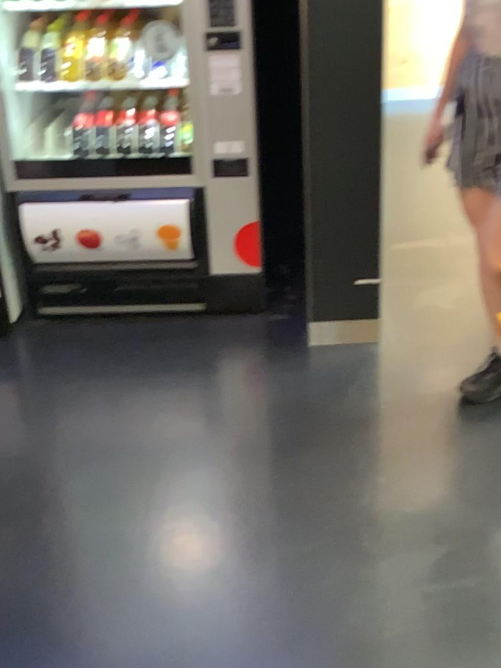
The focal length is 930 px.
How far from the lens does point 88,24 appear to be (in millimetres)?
3310

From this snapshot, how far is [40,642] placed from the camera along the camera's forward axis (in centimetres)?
205

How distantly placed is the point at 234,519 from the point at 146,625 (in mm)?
409

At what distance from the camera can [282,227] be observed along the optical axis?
3876mm

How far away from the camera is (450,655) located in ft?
6.43

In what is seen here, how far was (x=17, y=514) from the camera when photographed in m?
2.46

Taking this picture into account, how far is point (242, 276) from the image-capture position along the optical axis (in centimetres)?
348

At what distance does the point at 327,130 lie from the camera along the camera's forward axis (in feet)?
9.36

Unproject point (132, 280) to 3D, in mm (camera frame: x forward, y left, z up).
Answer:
(3480, 440, 200)

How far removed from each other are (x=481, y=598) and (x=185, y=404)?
1.15 metres

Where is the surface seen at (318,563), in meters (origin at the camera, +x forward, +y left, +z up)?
(2.24, -0.16, -0.55)

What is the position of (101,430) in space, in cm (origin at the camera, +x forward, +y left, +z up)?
(280, 45, -29)

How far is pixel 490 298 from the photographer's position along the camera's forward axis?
2.87 m

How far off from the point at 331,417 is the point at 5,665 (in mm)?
1195

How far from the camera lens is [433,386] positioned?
9.58 feet

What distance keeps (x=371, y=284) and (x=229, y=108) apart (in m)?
0.78

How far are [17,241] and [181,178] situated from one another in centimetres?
62
